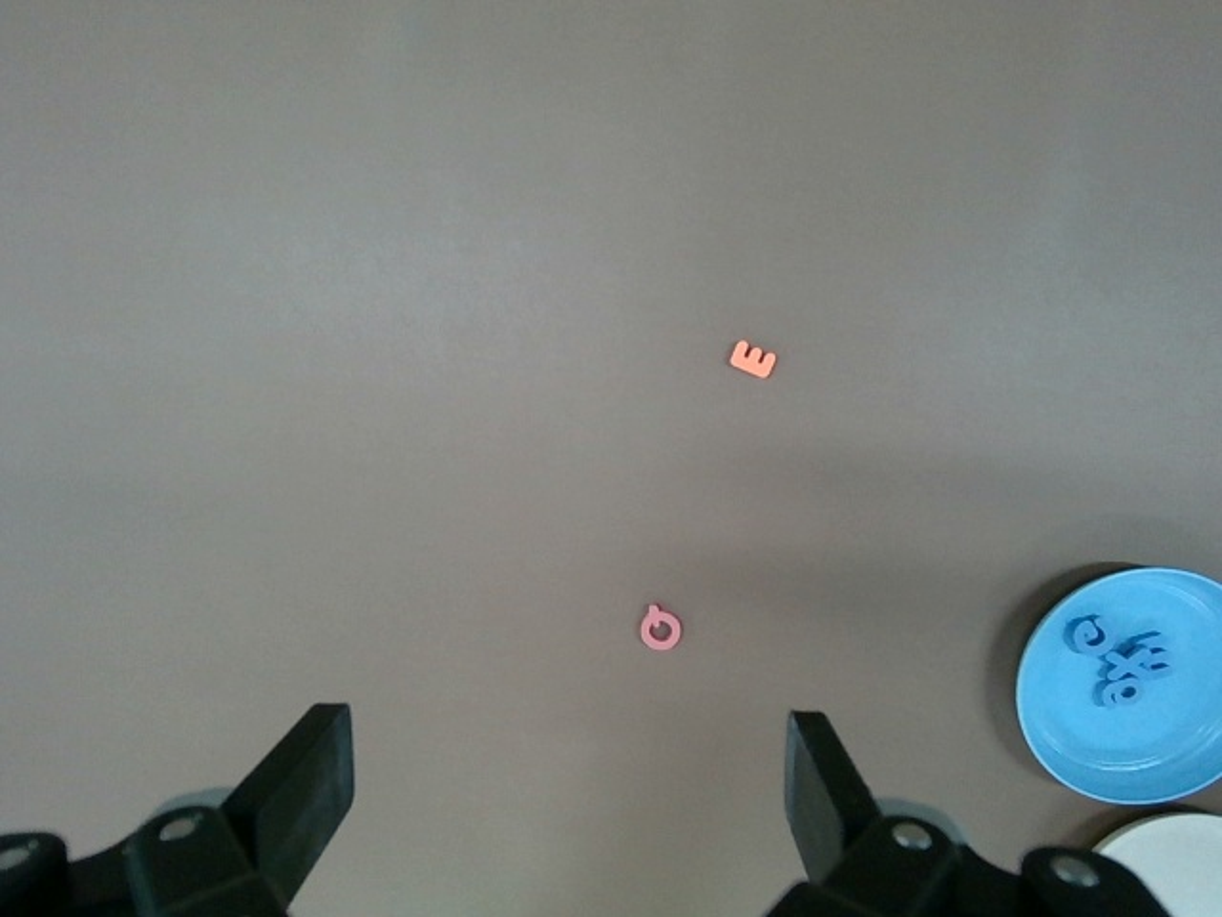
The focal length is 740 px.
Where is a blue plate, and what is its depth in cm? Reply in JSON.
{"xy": [1121, 663], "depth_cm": 59.2}
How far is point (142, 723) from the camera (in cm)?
64.6
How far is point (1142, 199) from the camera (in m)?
0.554
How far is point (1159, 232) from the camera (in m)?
0.557
